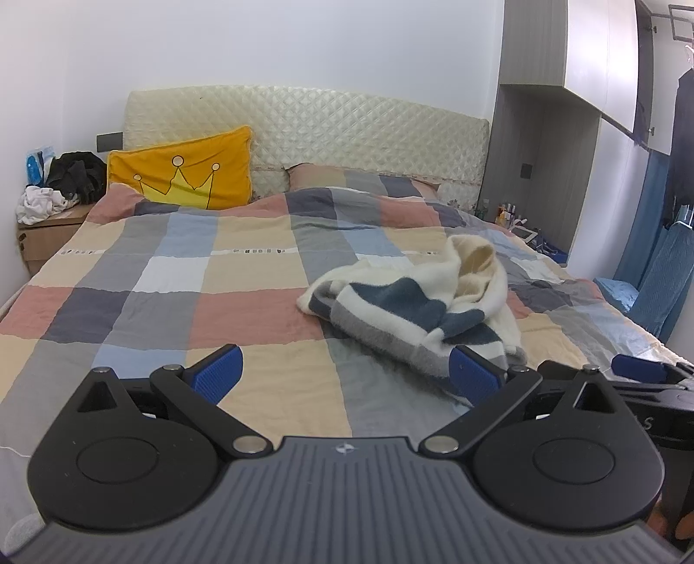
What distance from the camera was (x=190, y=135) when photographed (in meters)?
1.180

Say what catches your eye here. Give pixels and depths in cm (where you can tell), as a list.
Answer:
- crumpled cream sweater [416, 308]: 45.0 cm
- bedside box [48, 229]
- yellow crown pillow [181, 173]: 110.9 cm
- checked bedspread [216, 277]: 70.3 cm
- quilted headboard [303, 130]: 128.9 cm

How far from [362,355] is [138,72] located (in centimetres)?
157.4

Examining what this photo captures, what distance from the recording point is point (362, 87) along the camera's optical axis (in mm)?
1331

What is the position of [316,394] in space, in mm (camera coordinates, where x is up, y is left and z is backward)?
(-159, 43, -404)

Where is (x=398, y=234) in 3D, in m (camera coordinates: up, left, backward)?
(0.131, -0.170, -1.113)

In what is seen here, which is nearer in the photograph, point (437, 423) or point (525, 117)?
point (437, 423)

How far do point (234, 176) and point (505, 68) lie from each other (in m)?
1.418

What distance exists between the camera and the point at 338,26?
1188 mm

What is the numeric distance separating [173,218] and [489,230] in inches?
46.12

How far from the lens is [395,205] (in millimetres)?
1170

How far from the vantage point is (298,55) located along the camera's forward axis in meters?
1.218

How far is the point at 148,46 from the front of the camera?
1024mm

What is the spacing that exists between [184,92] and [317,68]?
1.959ft

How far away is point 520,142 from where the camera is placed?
1.501m

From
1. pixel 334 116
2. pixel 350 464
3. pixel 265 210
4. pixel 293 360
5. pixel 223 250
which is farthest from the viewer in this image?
pixel 334 116

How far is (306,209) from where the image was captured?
1105mm

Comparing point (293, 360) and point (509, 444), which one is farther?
point (293, 360)
